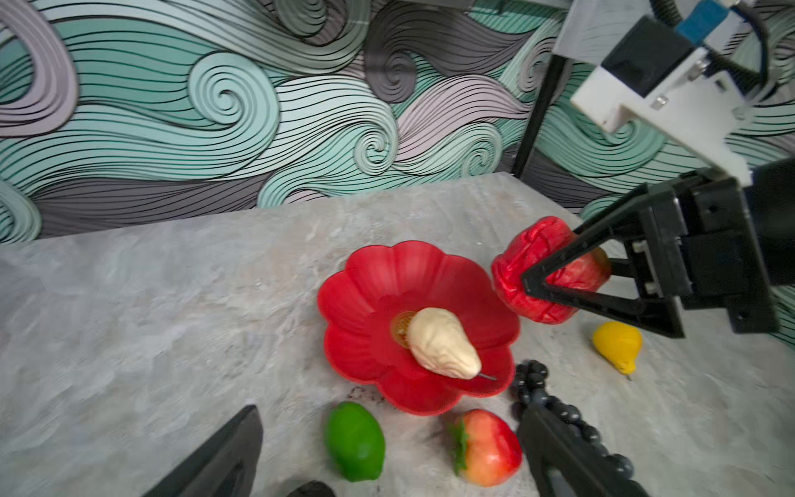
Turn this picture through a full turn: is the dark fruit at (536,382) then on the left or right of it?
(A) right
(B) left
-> (A) right
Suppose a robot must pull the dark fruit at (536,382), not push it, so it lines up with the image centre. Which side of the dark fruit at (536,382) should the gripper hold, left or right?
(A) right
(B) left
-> (B) left
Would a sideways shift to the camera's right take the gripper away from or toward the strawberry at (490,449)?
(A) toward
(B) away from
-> (A) toward
